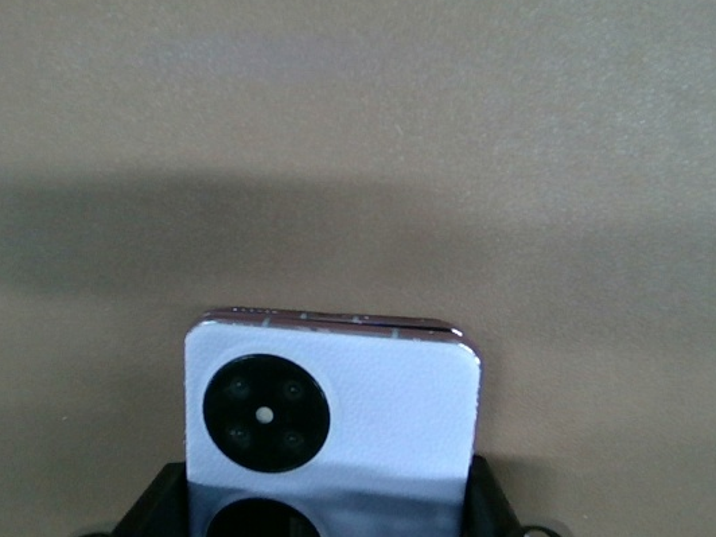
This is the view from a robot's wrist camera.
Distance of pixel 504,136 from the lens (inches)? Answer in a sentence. From where the picture was taken, pixel 504,136 is about 4.9 inches away.
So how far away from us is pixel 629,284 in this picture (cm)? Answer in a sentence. In camera coordinates, pixel 629,284 has a depth of 12.8 centimeters.
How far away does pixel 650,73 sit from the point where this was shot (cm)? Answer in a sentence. Pixel 650,73 has a depth from the camera of 11.9 centimeters.
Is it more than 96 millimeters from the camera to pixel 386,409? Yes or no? yes
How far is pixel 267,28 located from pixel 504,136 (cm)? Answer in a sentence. The distance from pixel 267,28 to pixel 504,136 is 6.2 centimeters.
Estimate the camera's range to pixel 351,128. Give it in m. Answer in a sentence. From where the picture was taken, pixel 351,128 is about 0.128 meters away.
